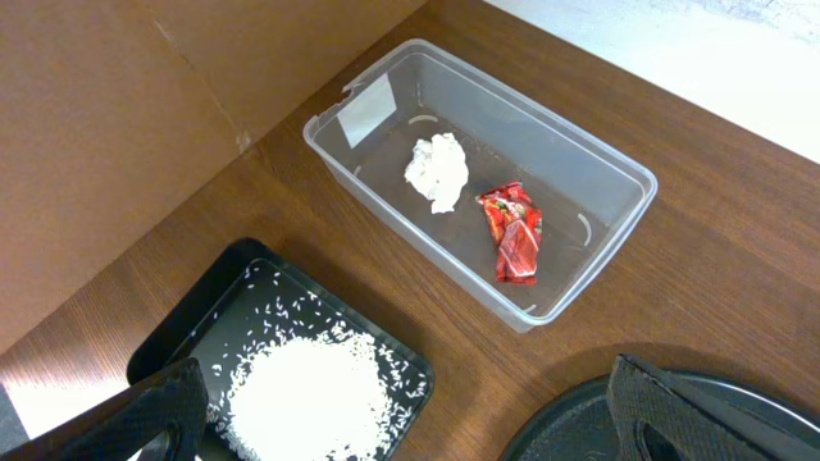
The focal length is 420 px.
Straight-line range from the fingertips to the black bin at (173, 346): 43.3cm.
The along-axis distance from the fingertips to the white tissue at (437, 169) works out to 39.5cm.
To center on the white tissue at (437, 169), the arm must translate right.
